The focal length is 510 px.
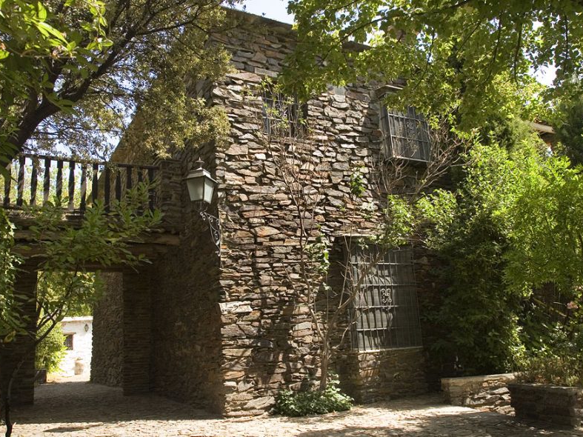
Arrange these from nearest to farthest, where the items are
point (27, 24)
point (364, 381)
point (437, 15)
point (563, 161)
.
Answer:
1. point (27, 24)
2. point (437, 15)
3. point (563, 161)
4. point (364, 381)

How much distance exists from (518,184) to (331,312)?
3424 mm

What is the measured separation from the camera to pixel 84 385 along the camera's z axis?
14.4 metres

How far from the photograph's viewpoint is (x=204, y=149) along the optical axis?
7945 millimetres

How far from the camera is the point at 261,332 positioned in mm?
7300

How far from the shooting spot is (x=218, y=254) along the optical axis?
728cm

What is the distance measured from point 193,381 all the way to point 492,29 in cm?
649

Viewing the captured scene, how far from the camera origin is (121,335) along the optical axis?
12080 mm

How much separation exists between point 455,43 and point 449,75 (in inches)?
29.1

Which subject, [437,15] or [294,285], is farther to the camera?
[294,285]

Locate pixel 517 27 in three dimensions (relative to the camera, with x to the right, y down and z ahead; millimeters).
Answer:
(1980, -1678, 4453)

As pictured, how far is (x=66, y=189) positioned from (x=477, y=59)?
20.1ft

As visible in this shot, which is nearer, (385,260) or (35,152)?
(35,152)

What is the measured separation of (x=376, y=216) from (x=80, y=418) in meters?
5.47

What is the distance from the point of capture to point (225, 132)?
709 centimetres

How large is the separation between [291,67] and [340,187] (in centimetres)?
312

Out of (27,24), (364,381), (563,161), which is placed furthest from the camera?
(364,381)

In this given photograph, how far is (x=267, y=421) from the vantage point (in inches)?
261

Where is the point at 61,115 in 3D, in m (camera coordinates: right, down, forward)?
(-2.97, -1.33, 6.66)

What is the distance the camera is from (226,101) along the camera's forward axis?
780cm

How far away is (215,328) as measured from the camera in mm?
7234

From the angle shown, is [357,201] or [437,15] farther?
[357,201]

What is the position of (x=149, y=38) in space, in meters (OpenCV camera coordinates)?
(-1.69, -2.13, 6.10)
